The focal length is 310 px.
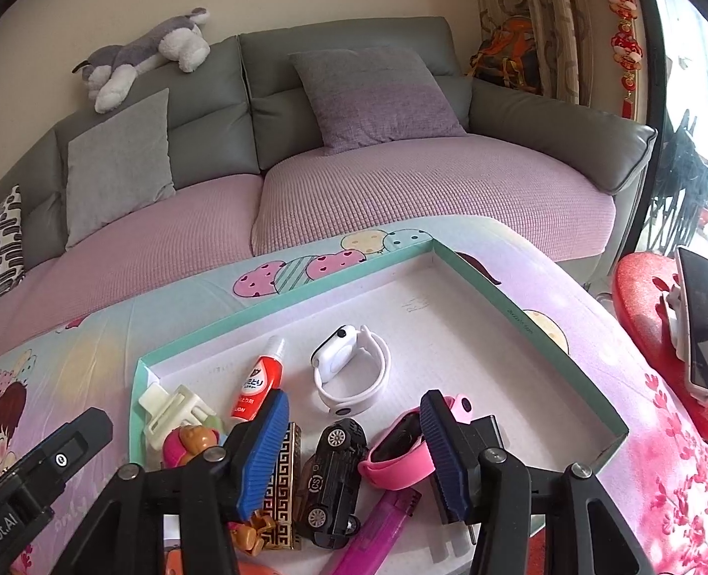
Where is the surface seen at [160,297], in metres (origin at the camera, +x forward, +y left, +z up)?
(0.331, 0.243, -0.008)

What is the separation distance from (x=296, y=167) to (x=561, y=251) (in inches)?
23.95

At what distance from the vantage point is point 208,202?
0.60 meters

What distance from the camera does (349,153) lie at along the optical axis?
0.68m

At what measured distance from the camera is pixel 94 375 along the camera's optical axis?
0.24 metres

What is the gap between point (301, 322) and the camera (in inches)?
10.07

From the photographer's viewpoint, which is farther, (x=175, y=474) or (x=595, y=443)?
(x=595, y=443)

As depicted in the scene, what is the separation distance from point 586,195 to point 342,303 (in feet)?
2.01

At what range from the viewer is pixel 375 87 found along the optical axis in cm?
70.0

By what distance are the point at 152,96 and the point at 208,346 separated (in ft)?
3.03

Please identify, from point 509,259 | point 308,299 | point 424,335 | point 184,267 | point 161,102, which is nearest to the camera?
point 424,335

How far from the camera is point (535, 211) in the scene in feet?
1.55

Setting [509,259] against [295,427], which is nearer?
[295,427]

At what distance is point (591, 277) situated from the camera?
651 millimetres

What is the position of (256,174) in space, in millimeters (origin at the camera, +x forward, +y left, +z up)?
(869, 298, 352)

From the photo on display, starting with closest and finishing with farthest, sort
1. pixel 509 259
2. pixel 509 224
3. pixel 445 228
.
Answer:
pixel 509 259 → pixel 445 228 → pixel 509 224

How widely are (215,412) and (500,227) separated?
1.246 ft

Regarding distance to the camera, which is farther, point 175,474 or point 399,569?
point 399,569

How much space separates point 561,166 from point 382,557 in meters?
0.78

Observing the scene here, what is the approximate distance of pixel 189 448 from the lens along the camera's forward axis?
12.3 centimetres

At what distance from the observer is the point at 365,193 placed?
478mm

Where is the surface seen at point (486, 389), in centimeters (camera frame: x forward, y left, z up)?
(18.4, -8.9, -6.7)

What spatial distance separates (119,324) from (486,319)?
0.41 meters
